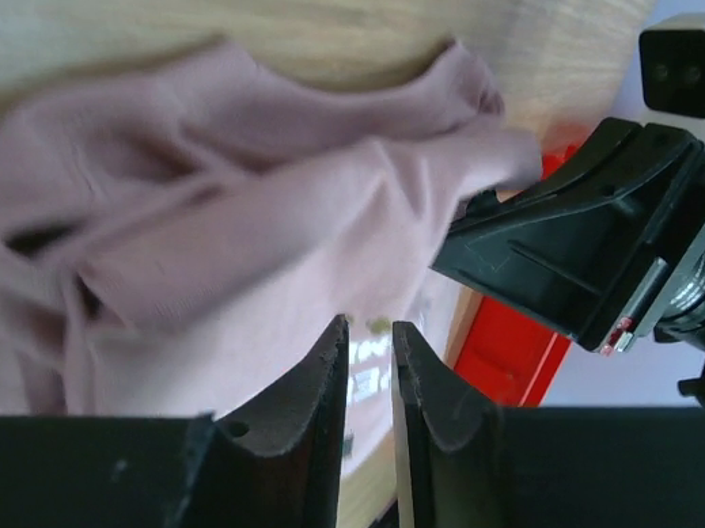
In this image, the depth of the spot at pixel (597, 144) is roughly 0.243 m.
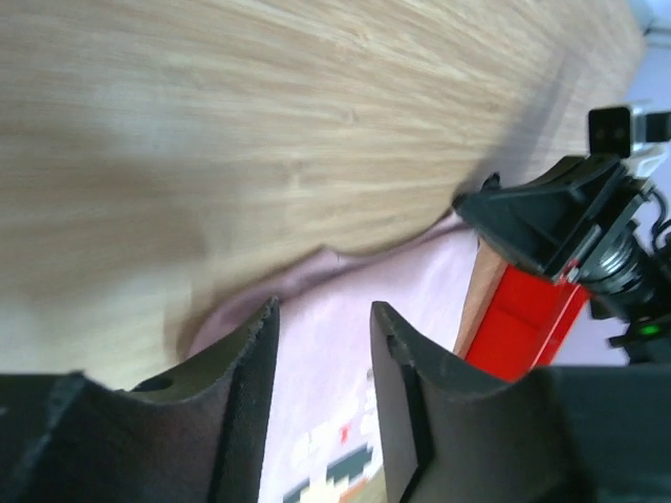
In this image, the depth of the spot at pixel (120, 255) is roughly 0.127 m.
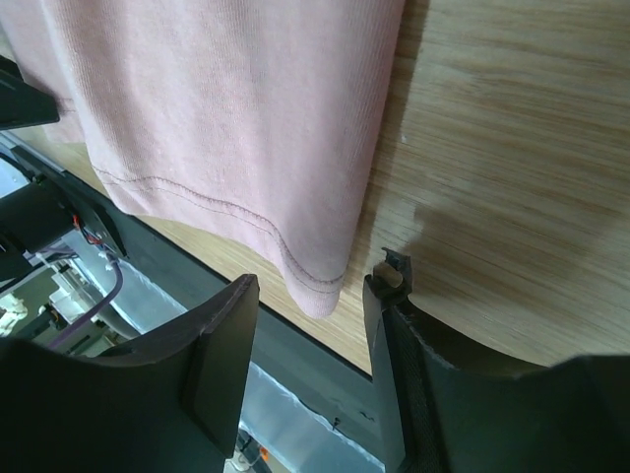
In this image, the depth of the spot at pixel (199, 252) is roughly 0.264 m.
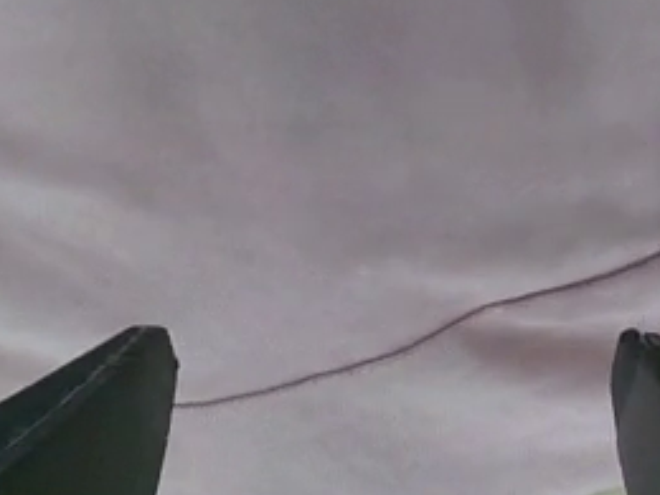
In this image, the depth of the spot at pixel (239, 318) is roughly 0.203 m.
